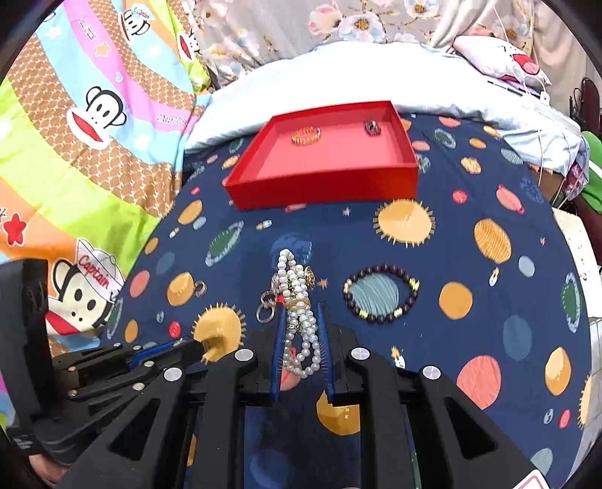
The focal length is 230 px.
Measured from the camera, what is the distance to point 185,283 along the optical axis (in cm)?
27.9

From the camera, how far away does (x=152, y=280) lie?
0.304m

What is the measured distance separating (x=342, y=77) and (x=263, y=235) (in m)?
0.596

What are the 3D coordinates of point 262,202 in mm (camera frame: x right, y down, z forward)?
(-53, -68, 305)

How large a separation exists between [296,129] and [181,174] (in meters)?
0.306

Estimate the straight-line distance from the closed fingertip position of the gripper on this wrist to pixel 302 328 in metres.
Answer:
0.008

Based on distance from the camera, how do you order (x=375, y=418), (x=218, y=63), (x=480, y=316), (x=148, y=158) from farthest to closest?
(x=218, y=63), (x=148, y=158), (x=480, y=316), (x=375, y=418)

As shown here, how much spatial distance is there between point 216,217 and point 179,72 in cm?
77.8

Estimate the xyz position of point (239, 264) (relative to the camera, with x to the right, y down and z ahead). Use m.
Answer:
(-0.074, 0.013, 0.272)

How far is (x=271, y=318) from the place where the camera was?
218 mm

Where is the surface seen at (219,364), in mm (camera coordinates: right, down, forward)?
(-29, 40, 73)

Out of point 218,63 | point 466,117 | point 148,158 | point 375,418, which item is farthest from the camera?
point 218,63

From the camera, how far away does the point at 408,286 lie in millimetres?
199

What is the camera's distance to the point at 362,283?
8.49 inches

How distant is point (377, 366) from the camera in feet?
0.234

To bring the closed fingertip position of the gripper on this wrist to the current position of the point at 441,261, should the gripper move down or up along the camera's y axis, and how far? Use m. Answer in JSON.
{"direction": "up", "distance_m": 0.028}

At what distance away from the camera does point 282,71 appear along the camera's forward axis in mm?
790

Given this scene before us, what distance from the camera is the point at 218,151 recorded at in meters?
0.516

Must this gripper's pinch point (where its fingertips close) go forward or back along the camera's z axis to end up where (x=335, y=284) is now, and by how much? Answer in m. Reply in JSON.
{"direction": "forward", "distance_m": 0.094}

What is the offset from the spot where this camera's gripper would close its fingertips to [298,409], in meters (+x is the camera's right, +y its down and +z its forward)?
(-0.004, 0.094, 0.034)

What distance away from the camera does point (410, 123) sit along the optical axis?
0.361 metres

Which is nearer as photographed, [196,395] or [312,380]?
[196,395]

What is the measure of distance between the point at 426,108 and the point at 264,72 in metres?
0.839

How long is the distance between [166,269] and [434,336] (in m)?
0.349

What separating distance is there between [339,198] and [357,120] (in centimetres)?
23.6

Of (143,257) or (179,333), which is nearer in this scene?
(179,333)

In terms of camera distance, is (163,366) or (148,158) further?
(148,158)
